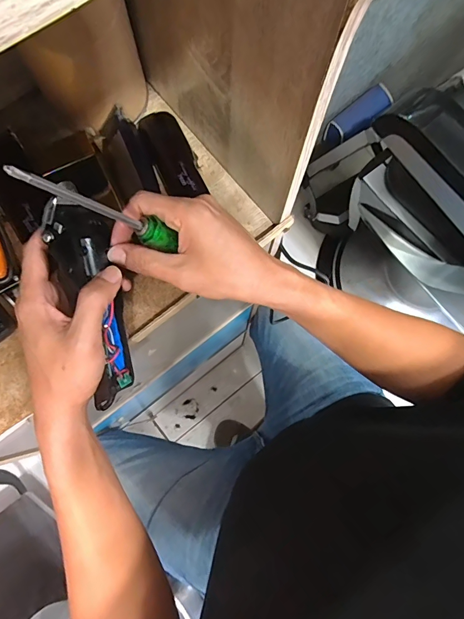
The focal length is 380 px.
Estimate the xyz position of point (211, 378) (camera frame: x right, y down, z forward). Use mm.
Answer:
(-66, 224, 1222)

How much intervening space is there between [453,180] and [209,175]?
35.8 cm

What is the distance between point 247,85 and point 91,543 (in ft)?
1.255

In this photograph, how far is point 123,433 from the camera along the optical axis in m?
0.740

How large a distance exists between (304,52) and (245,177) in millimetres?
173

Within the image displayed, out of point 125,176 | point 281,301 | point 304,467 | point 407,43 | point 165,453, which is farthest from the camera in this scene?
point 407,43

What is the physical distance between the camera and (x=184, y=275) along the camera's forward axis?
0.311 meters

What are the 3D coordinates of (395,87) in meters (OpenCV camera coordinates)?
(0.490, -0.663, 1.133)

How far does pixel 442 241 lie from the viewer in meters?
0.773

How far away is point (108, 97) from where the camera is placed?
364 mm

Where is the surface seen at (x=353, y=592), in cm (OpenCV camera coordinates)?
(7.1, 16.6, 22.2)

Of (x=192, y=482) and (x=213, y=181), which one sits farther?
(x=192, y=482)

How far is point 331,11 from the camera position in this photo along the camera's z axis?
0.586 feet

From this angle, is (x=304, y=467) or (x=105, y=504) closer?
(x=105, y=504)

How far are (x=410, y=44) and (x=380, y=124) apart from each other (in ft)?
2.075

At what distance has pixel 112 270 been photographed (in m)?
0.303

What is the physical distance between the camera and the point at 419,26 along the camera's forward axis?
0.932 meters

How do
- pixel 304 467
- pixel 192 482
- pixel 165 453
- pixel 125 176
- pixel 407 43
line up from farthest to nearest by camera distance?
1. pixel 407 43
2. pixel 165 453
3. pixel 192 482
4. pixel 304 467
5. pixel 125 176

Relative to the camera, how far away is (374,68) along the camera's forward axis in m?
0.936

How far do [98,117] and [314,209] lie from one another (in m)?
0.946

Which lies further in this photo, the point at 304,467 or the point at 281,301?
the point at 304,467

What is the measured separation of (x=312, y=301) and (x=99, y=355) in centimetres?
18.4

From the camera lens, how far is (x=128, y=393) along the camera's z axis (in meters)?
0.613
